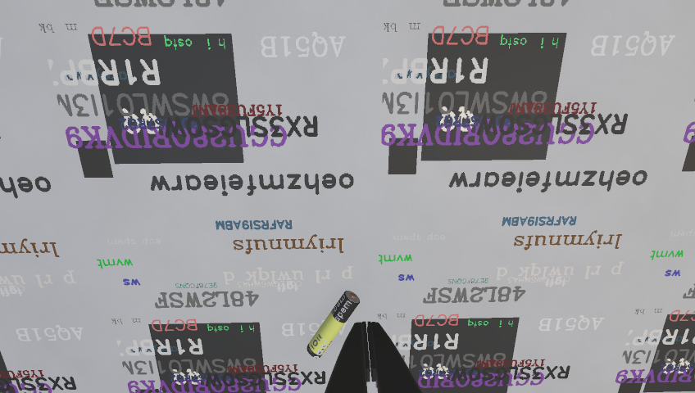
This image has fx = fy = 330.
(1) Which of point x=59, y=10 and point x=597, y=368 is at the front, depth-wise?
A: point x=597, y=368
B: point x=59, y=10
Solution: B: point x=59, y=10
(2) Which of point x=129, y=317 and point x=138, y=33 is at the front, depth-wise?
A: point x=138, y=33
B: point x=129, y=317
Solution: A: point x=138, y=33
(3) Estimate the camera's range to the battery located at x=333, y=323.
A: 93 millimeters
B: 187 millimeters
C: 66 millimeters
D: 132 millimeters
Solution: B: 187 millimeters
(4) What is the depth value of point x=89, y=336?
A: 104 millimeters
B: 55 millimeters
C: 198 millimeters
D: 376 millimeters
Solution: C: 198 millimeters
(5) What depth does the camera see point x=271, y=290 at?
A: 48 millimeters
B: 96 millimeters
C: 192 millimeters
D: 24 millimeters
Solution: C: 192 millimeters
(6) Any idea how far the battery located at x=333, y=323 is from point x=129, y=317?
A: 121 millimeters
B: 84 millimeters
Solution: A: 121 millimeters
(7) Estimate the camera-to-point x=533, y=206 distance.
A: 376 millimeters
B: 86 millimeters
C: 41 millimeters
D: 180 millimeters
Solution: D: 180 millimeters
